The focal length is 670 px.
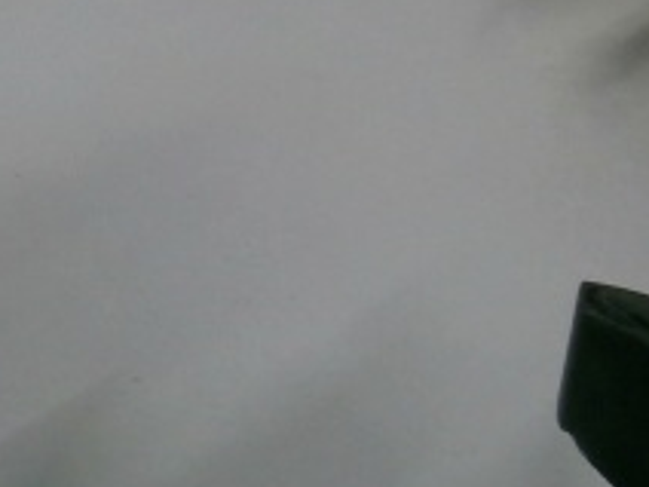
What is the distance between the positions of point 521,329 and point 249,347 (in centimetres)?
5.7

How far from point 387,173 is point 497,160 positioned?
0.093 ft

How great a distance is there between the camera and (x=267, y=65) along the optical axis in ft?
0.59

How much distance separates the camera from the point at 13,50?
165mm

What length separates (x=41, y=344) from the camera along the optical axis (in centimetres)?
12.1

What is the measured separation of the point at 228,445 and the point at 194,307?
2.9 centimetres

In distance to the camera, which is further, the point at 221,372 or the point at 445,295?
the point at 445,295

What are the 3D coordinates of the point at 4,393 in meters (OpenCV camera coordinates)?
(-0.059, 0.028, 0.114)

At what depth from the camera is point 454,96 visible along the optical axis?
0.18 metres

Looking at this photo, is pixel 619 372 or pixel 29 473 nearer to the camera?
pixel 619 372

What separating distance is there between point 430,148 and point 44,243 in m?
0.10

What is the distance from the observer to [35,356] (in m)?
0.12

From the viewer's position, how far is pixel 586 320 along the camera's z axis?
86mm

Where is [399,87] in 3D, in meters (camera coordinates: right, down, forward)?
(0.018, -0.041, 0.183)

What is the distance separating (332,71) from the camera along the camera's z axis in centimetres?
18.1

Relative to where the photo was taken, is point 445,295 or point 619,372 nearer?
point 619,372

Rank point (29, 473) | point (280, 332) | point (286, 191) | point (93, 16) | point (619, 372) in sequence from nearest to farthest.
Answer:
1. point (619, 372)
2. point (29, 473)
3. point (280, 332)
4. point (286, 191)
5. point (93, 16)

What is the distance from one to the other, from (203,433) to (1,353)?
0.04 m

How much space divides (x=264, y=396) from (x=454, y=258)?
0.05 metres

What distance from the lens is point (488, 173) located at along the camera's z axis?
170 mm

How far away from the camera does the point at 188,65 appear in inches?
6.83

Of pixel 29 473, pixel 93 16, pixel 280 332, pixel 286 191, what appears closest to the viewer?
pixel 29 473

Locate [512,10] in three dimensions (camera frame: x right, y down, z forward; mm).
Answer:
(53, -68, 210)
